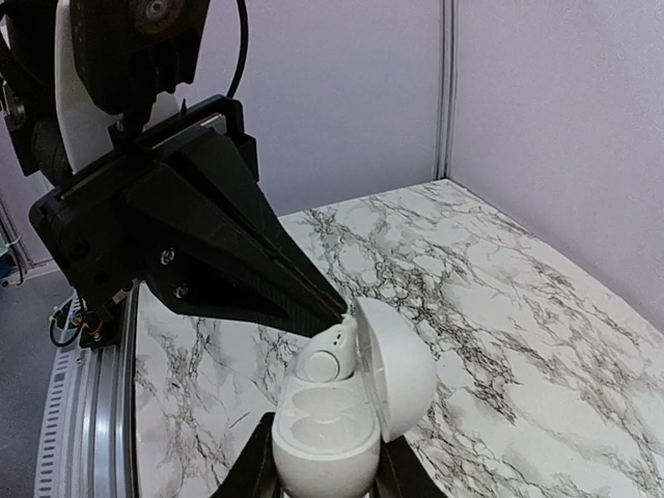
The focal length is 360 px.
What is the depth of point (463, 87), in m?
0.72
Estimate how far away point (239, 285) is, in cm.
13.2
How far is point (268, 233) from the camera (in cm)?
11.3
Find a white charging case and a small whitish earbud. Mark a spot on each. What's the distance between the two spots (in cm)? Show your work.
White charging case: pixel (330, 425), depth ≈ 7.1 cm
Small whitish earbud: pixel (326, 360), depth ≈ 9.6 cm
Difference across the image ≈ 0.7 cm
Depth difference = 9.6 − 7.1 = 2.5 cm
Straight-line distance = √(difference across the image² + depth difference²) = √(0.7² + 2.5²) = 2.6 cm
